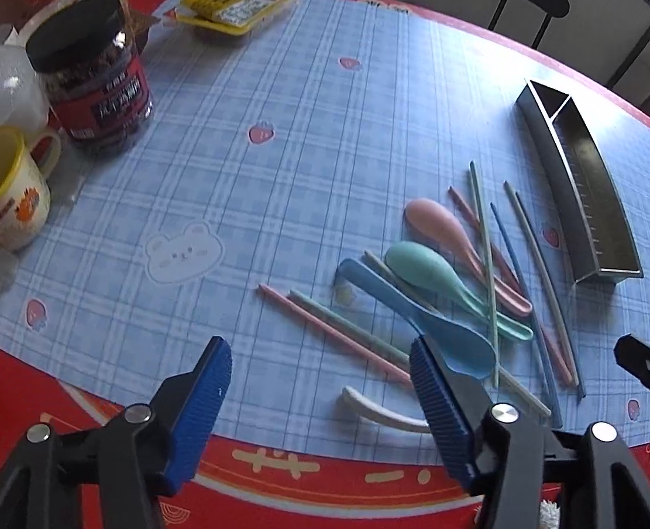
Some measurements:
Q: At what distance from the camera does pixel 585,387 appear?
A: Pixel 585,387 sits about 0.278 metres away.
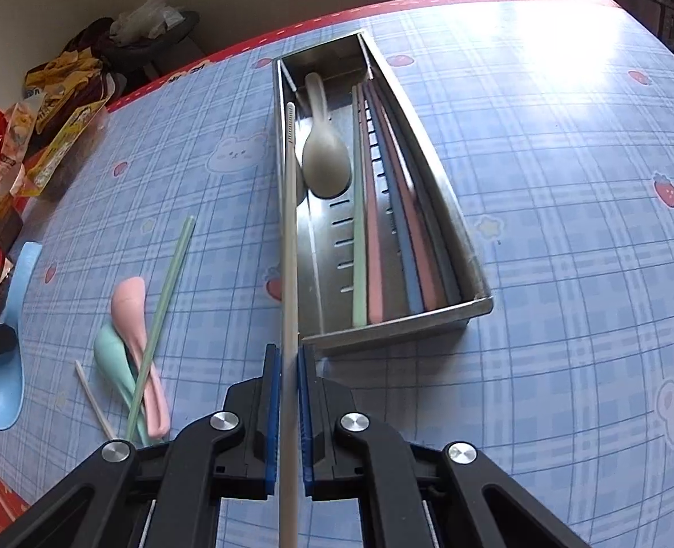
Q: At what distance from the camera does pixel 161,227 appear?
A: Pixel 161,227 sits about 0.288 metres away.
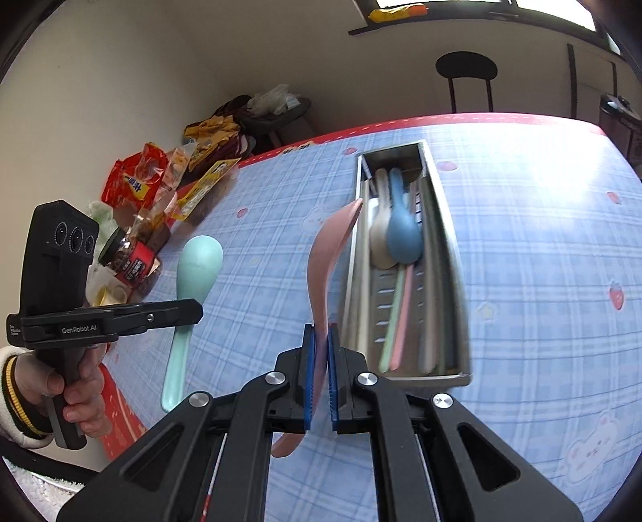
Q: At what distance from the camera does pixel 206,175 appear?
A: Pixel 206,175 sits about 0.556 metres away.
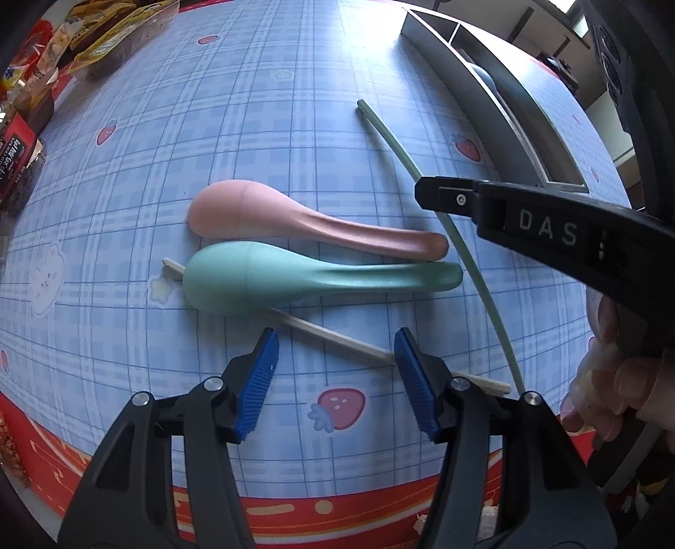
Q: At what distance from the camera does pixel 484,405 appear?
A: Pixel 484,405 sits about 0.060 metres away.
